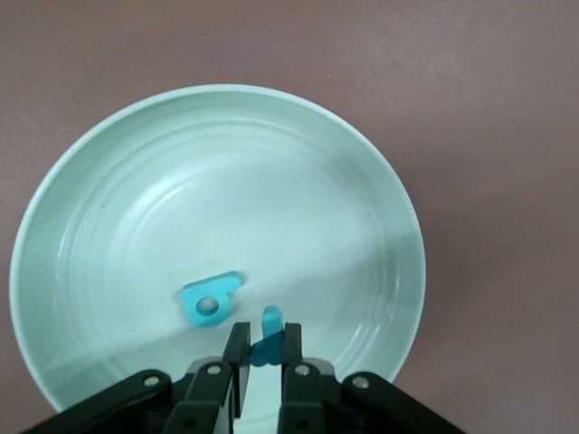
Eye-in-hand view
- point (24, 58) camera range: 16.5 centimeters
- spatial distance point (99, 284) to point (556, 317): 28.4 centimeters
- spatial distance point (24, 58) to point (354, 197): 17.6 centimeters
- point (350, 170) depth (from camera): 18.5 centimeters
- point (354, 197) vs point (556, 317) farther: Point (556, 317)
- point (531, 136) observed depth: 21.2 centimeters
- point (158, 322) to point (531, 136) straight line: 24.4 centimeters
